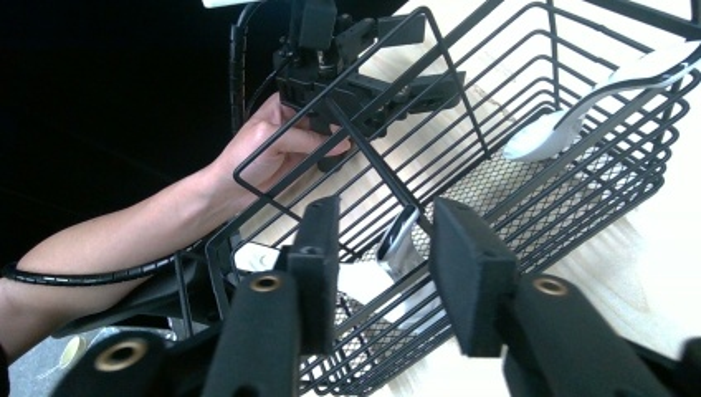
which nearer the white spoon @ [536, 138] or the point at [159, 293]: The white spoon @ [536, 138].
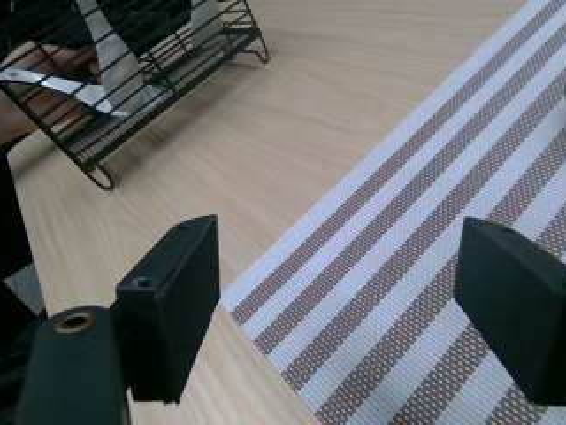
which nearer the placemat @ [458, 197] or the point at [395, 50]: The placemat @ [458, 197].
